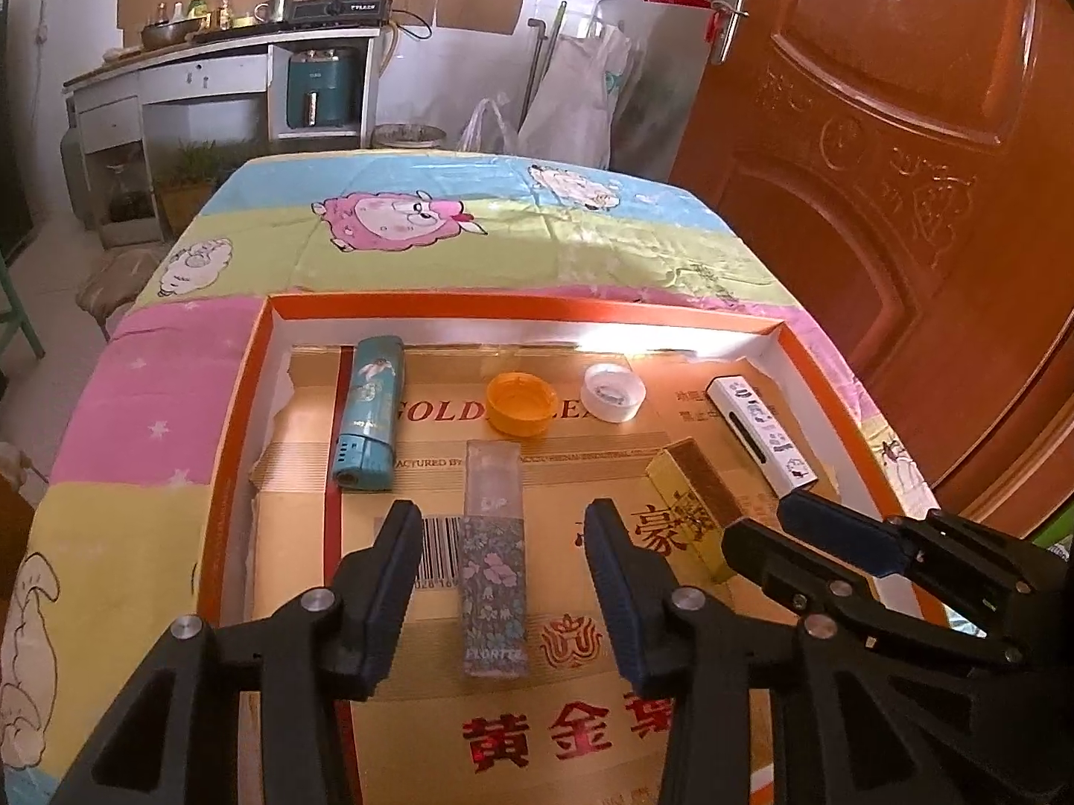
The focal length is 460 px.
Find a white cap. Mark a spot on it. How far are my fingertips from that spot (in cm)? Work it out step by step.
Where the fingertips would meet: at (505, 512), depth ≈ 13.1 cm
White cap: at (612, 392), depth ≈ 20.9 cm
Forward = object depth - fingertip depth = 20.9 - 13.1 = 7.8 cm
Right of the fingertips ≈ 4.9 cm
Down from the fingertips ≈ -3.5 cm
Total distance = √(forward² + right² + down²) = √(7.8² + 4.9² + (-3.5)²) = 9.9 cm
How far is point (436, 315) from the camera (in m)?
0.21
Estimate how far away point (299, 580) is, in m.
0.13
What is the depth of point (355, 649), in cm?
6.9
